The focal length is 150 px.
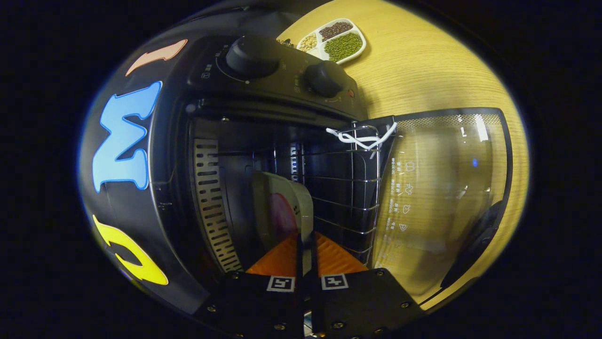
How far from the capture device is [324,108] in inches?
4.18

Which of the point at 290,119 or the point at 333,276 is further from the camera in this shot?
the point at 290,119

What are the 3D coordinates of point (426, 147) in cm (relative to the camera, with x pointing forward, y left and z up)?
(9.4, -10.6, 2.5)

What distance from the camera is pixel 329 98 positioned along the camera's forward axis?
0.109 meters

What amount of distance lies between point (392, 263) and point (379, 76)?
0.251 meters

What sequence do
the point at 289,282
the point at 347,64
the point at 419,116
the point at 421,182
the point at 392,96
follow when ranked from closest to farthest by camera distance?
the point at 289,282 < the point at 419,116 < the point at 421,182 < the point at 392,96 < the point at 347,64

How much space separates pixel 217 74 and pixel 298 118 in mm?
66

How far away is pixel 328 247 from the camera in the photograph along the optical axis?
108 mm

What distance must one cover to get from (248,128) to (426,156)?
0.148m

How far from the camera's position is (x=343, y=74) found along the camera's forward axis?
97mm

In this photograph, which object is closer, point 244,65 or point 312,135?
point 244,65

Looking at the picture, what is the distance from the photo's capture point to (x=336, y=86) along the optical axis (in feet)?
0.318

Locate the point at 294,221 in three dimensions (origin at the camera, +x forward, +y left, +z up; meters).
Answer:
(0.152, 0.008, -0.057)

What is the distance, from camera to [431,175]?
0.305ft

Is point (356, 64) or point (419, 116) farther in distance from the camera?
point (356, 64)

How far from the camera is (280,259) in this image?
0.299 feet

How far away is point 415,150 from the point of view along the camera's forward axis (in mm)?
104

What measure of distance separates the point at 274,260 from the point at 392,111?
194mm

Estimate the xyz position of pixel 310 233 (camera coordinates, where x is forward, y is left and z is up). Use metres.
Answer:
(0.134, -0.008, -0.066)

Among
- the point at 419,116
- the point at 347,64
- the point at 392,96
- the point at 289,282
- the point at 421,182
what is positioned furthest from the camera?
the point at 347,64

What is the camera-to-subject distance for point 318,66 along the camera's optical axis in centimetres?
8.8

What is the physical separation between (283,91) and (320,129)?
0.161 ft

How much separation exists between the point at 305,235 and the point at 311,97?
13.4 centimetres
